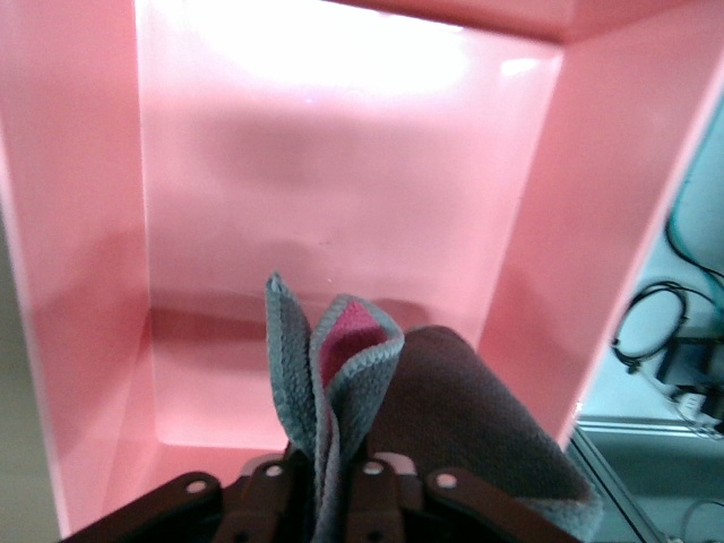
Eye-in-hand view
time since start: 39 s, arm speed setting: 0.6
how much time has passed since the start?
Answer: 39 seconds
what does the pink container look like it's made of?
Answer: it looks like smooth, shiny plastic.
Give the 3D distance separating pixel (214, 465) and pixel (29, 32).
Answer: 10.6 inches.
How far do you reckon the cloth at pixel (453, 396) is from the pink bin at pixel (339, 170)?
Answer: 5.4 inches.
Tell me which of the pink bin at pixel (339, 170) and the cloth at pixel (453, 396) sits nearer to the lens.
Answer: The cloth.
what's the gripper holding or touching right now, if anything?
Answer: it's pinching a folded grey cloth that shows a bit of pink inside.
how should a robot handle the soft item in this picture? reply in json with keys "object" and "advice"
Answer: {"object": "cloth", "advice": "pinch a fold firmly, lift it slowly and keep the loose part from snagging on the bin's edge"}
